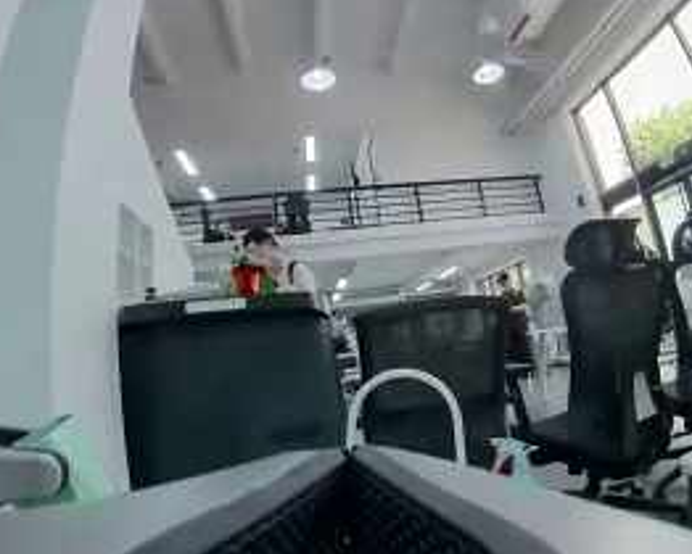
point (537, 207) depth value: 6.25 m
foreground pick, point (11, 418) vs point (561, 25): point (11, 418)
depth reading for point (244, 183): 6.17 m
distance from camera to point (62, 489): 0.19 m
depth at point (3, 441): 0.23 m
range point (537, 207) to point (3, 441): 7.06 m
